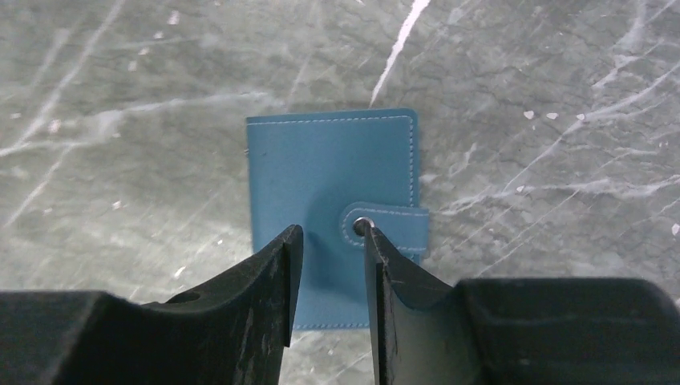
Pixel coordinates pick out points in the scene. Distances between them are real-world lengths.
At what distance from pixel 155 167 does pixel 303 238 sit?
85mm

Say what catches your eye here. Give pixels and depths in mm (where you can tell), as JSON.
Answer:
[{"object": "card holder", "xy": [333, 184], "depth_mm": 170}, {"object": "metal snap", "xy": [362, 224]}]

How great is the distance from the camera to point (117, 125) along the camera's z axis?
172 millimetres

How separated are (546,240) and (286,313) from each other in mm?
136

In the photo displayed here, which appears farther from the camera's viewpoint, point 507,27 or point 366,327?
point 366,327

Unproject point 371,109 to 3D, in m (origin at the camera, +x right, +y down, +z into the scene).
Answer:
(0.012, -0.039, 0.166)

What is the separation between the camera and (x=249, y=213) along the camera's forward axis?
177mm

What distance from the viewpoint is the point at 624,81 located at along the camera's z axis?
15.9 centimetres

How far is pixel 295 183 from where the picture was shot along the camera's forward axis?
171 mm

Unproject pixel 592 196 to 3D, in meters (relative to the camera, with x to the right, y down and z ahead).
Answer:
(0.121, 0.003, 0.169)

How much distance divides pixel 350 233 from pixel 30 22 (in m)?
0.184

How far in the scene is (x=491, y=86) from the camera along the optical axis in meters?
0.162

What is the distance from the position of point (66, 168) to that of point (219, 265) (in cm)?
9.3

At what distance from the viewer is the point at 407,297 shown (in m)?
0.072

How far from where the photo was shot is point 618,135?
0.163m

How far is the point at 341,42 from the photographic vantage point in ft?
0.530
